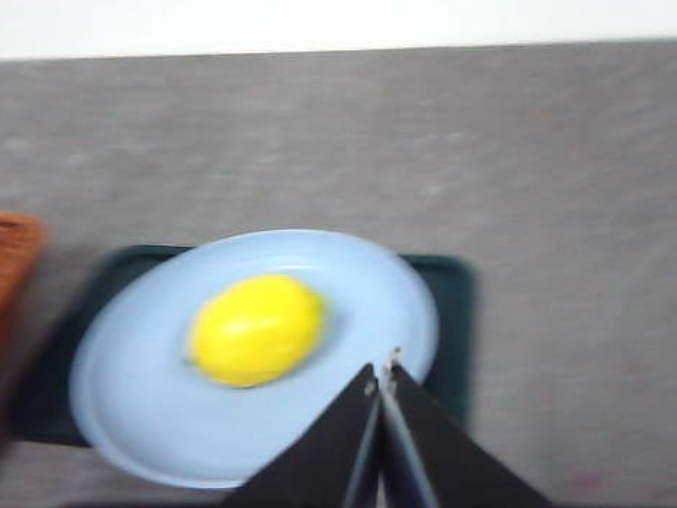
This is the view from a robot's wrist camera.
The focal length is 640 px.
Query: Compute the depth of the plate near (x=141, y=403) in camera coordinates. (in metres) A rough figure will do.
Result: approx. 0.36 metres
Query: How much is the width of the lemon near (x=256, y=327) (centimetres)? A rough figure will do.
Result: approx. 7 centimetres
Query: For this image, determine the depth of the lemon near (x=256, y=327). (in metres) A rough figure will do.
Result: approx. 0.34 metres
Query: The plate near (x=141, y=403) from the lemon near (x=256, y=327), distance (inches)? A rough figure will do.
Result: approx. 3 inches
